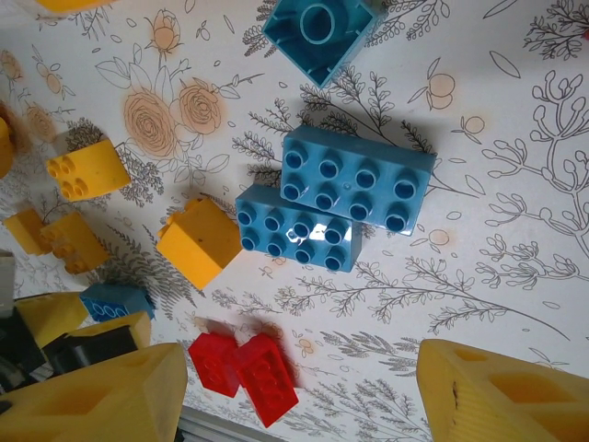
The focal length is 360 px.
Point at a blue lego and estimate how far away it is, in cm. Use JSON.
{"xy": [366, 181], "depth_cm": 15.0}
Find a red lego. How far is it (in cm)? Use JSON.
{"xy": [259, 364], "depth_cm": 25.3}
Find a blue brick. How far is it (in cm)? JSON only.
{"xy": [279, 227], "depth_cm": 17.8}
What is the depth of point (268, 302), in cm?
24.9
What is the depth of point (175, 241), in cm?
20.6
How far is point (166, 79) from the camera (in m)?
0.191
